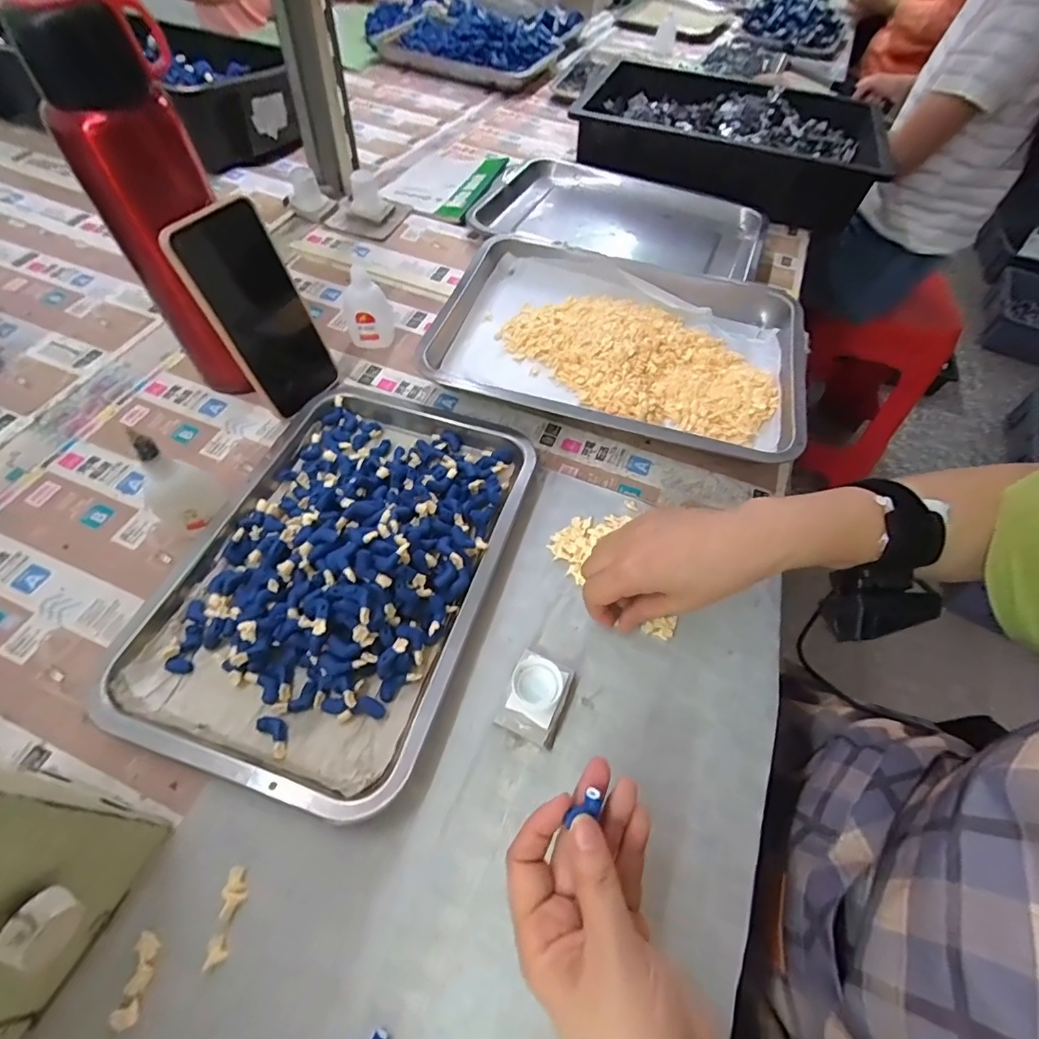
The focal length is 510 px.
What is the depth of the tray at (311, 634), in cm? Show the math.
Endpoints: (389, 399), (234, 783)
Actual size: about 29.8 cm
Size in pixels = sqrt((389 - 234)^2 + (783 - 399)^2) = 414 px
Depth = focal length * actual size / size in pixels = 510 * 29.8 / 414 = 36.7 cm
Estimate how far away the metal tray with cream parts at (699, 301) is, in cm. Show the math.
Endpoints: (426, 334), (804, 413)
Actual size: about 39.2 cm
Size in pixels = sqrt((804 - 426)^2 + (413 - 334)^2) = 386 px
Depth = focal length * actual size / size in pixels = 510 * 39.2 / 386 = 51.8 cm
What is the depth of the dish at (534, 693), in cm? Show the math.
Endpoints: (551, 660), (522, 737)
Actual size: about 5.4 cm
Size in pixels = sqrt((551 - 522)^2 + (737 - 660)^2) = 82 px
Depth = focal length * actual size / size in pixels = 510 * 5.4 / 82 = 33.6 cm
